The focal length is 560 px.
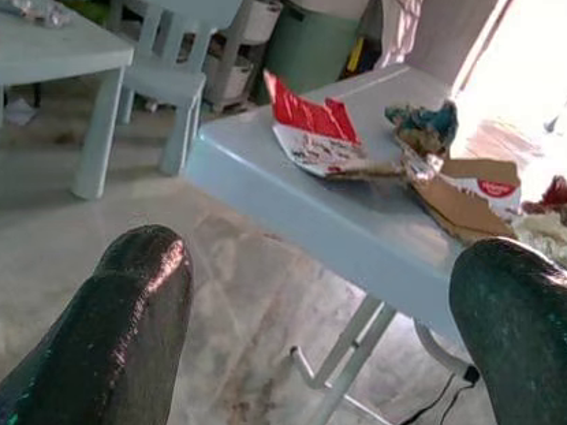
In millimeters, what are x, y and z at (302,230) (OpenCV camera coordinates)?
(14, 13, 421)

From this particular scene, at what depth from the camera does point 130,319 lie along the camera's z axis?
71 millimetres

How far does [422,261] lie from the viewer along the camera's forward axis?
399 mm

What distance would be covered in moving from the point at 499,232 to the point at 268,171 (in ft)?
0.650

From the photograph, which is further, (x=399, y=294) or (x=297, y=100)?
(x=297, y=100)

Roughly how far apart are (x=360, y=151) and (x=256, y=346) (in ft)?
2.933

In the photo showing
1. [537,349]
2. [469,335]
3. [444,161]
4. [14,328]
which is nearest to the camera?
[537,349]

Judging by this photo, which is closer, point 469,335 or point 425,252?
point 469,335

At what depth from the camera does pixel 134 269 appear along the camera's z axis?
0.084 metres

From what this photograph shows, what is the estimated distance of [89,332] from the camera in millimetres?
68

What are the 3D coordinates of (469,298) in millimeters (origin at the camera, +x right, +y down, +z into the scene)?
(33, 15, 100)

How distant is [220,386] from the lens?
3.926 ft

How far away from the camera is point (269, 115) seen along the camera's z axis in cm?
51.7

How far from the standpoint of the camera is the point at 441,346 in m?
0.941

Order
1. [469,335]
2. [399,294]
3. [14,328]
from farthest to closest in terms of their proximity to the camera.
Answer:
[14,328] → [399,294] → [469,335]

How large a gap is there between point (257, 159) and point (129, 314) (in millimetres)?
369

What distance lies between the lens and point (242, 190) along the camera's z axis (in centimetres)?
43.2

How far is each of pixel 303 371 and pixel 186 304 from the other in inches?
48.93

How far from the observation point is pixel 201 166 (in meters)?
0.441

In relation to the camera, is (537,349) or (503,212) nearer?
(537,349)

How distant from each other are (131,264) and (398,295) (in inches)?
13.43

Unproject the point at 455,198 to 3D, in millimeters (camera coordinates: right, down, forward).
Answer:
(154, -13, 496)
